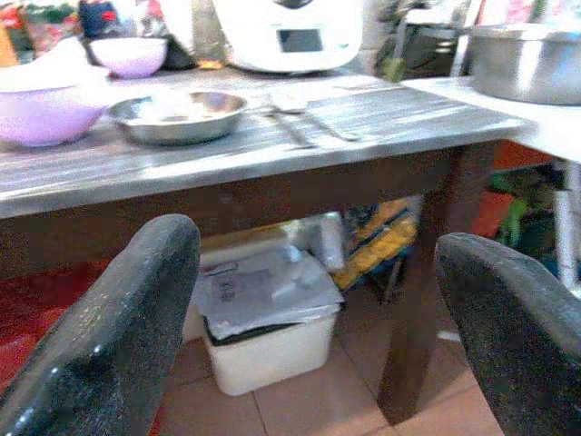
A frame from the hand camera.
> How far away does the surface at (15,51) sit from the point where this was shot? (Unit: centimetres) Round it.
68
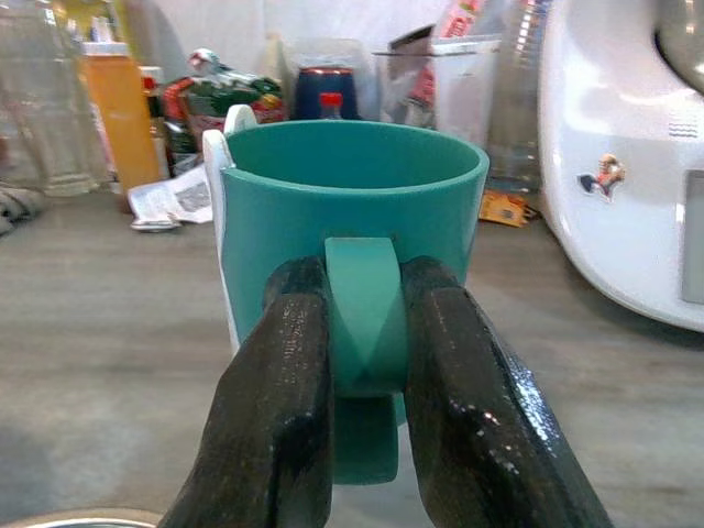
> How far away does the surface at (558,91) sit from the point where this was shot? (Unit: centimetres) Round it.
29
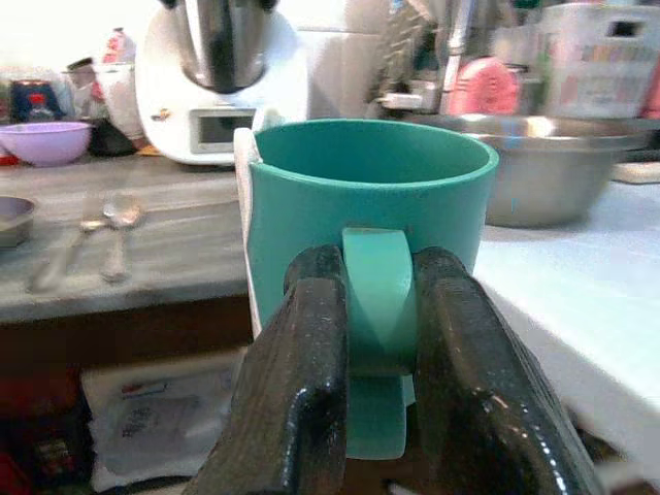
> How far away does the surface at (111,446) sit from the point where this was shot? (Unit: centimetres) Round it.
77
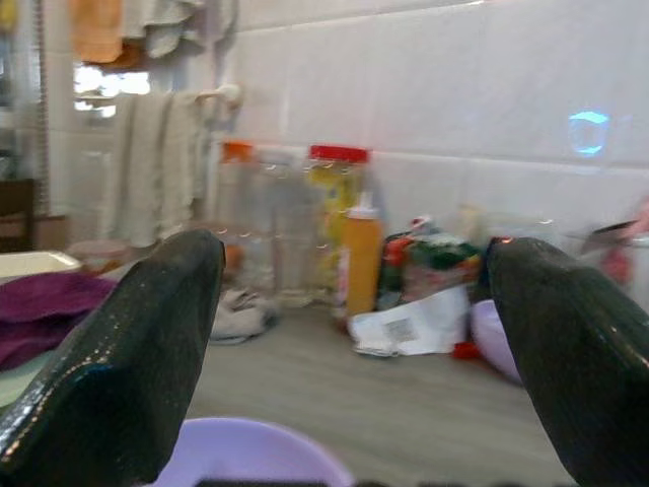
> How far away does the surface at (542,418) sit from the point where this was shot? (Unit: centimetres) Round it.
8
